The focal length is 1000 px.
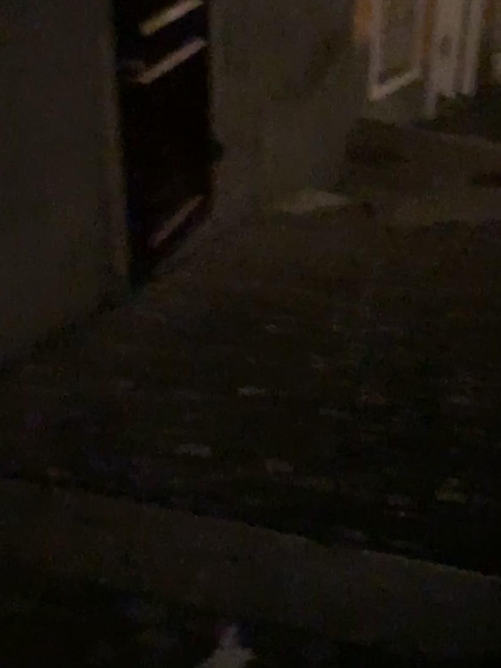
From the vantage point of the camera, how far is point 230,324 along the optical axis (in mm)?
3925

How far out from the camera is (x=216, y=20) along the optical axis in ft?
15.6

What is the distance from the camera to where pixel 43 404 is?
3099mm

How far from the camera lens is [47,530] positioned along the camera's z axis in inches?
90.8

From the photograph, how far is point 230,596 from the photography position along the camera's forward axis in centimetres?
212

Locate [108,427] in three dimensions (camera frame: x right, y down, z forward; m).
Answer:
(-0.42, 0.28, 2.97)

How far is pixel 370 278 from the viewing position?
4.70 meters

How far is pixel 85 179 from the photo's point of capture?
3.71 meters

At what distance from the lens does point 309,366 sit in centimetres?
356

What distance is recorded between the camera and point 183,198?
182 inches

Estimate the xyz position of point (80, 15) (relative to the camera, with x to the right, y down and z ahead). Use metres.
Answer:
(-0.60, -1.12, 3.43)
